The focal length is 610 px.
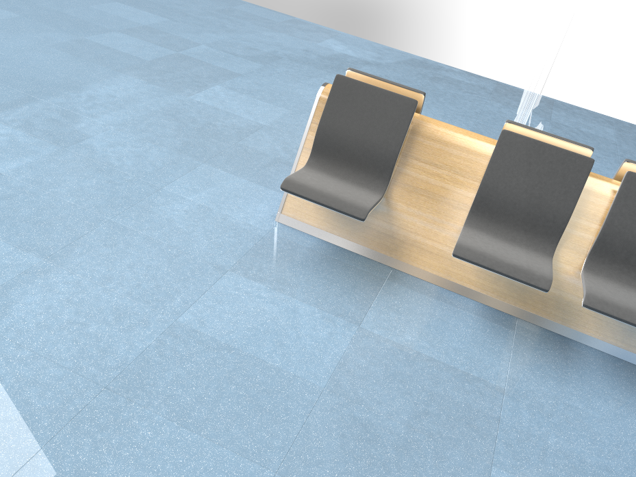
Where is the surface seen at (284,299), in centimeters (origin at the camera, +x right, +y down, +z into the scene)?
(-17, 31, 305)

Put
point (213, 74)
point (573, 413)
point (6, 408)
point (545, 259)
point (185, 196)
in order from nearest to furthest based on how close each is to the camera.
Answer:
point (6, 408) < point (573, 413) < point (545, 259) < point (185, 196) < point (213, 74)

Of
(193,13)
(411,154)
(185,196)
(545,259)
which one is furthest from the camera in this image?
(193,13)

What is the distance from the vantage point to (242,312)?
289 centimetres

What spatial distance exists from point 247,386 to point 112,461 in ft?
2.01

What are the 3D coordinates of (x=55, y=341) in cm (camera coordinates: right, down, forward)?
(-108, 42, 247)

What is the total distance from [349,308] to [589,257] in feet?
4.26

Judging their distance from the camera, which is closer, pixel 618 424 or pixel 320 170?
pixel 618 424

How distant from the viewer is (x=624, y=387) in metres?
3.05

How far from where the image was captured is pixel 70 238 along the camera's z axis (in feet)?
10.1

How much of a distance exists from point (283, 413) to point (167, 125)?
279cm

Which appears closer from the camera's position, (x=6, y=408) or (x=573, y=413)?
(x=6, y=408)

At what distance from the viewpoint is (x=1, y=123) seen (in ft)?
13.1

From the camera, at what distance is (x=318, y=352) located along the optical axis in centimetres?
277

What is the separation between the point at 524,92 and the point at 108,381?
10.4 ft

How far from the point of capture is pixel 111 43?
587 cm

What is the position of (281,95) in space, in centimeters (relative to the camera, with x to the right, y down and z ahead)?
(-34, -133, 566)

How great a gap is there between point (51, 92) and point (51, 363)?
2895 millimetres

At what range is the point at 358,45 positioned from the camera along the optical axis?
7997 millimetres

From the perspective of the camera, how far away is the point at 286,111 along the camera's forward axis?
17.5 feet

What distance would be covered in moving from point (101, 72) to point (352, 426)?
3988 mm

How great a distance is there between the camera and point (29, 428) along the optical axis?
6.93 feet
